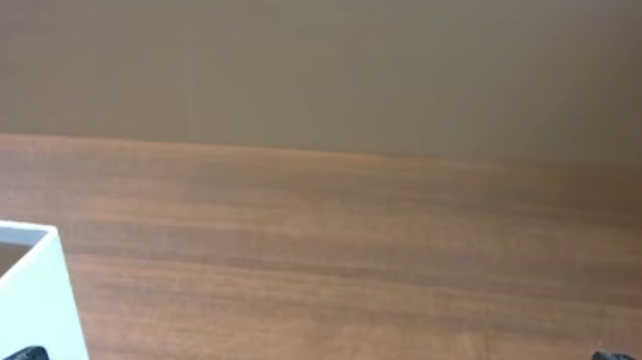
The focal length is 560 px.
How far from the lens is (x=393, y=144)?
621mm

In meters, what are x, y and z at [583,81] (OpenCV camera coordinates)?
(0.272, -0.103, 0.564)

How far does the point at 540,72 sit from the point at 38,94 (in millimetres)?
556

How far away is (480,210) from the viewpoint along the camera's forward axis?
51.6 centimetres

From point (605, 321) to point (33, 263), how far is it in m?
0.36

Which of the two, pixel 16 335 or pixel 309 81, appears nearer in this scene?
pixel 16 335

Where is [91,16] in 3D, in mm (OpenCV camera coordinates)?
(-243, -174, 590)

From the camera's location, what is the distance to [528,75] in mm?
568

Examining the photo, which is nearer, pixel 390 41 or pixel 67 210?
pixel 67 210

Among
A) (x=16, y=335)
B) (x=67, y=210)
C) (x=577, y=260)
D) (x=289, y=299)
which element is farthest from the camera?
(x=67, y=210)

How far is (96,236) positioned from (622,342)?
0.41 m

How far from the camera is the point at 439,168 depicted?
0.59 meters

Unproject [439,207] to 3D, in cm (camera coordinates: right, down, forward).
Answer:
(11.3, 2.6, 52.2)

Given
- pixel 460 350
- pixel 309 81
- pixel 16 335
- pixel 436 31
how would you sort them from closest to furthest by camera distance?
pixel 16 335
pixel 460 350
pixel 436 31
pixel 309 81

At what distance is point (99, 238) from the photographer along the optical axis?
1.537ft

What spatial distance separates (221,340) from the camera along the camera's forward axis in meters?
0.36

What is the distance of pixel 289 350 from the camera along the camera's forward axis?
1.159 feet

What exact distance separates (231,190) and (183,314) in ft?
0.60

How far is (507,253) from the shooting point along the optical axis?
452 millimetres

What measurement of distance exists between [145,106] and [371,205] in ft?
0.95

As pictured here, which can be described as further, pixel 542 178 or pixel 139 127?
pixel 139 127

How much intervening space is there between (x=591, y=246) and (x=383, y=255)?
0.18 meters

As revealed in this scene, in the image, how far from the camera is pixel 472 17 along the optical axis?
0.55 meters
